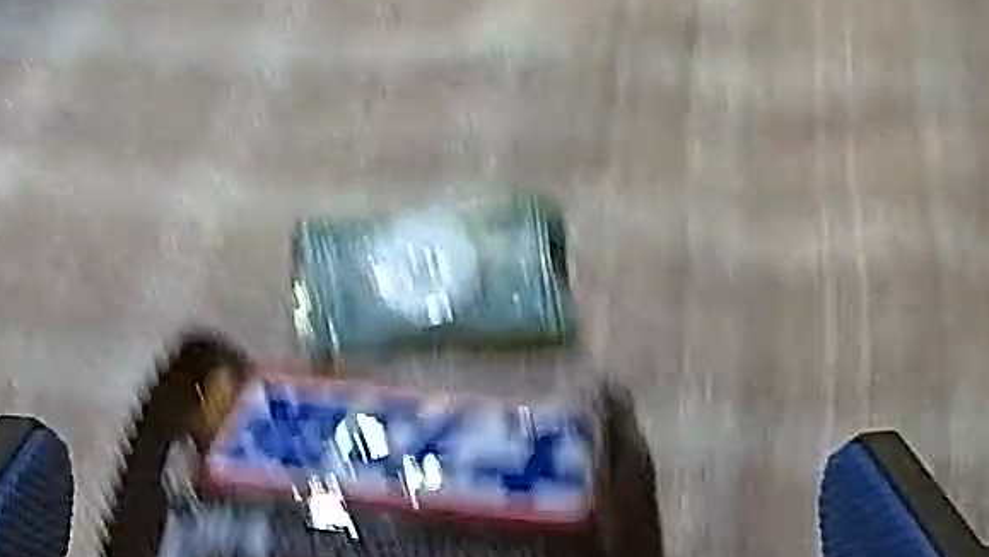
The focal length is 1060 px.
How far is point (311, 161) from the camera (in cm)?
19.7
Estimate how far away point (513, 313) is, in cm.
16.7
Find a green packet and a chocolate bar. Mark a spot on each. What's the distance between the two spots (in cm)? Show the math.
Green packet: pixel (462, 272), depth ~ 17.2 cm
Chocolate bar: pixel (262, 489), depth ~ 13.9 cm
Offset in the image plane ~ 3.9 cm
Depth offset = 17.2 - 13.9 = 3.3 cm
Distance = sqrt(offset in the image plane**2 + depth offset**2) = sqrt(3.9**2 + 3.3**2) = 5.1 cm
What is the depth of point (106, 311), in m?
0.179
